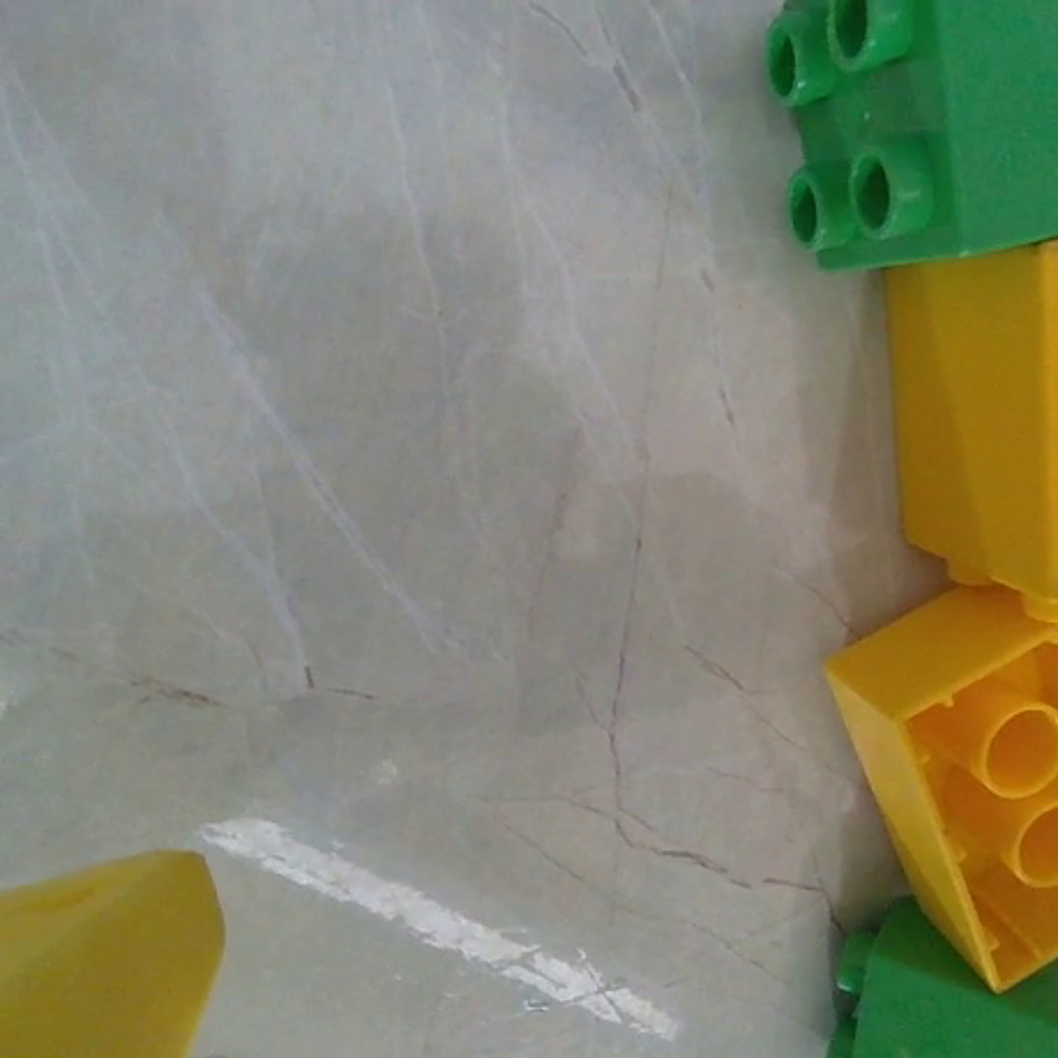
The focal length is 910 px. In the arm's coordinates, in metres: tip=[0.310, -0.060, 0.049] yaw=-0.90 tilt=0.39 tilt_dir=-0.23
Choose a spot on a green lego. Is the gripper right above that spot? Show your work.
Green lego: pixel (964, 125)
Going straight down, the gripper lands at: (579, 767)
Gap right in the image ≈ 0.030 m
Gap up in the image ≈ 0.075 m
Image right, in the arm's axes = (cos(yaw), sin(yaw)) = (cos(-0.90), sin(-0.90)) = (0.622, -0.783)
Image up, in the arm's axes = (-sin(yaw), cos(yaw)) = (0.783, 0.622)
Move = gap right * image right + gap up * image up = 0.030 * (0.622, -0.783) + 0.075 * (0.783, 0.622) = (0.077, 0.023) m
New position = tip + move = (0.310, -0.060) + (0.077, 0.023) = (0.387, -0.037) m
Length of the move = sqrt(0.077^2 + 0.023^2) = 0.080 m
Lined up (within 0.02 m)? 0.080 >= 0.02, so no
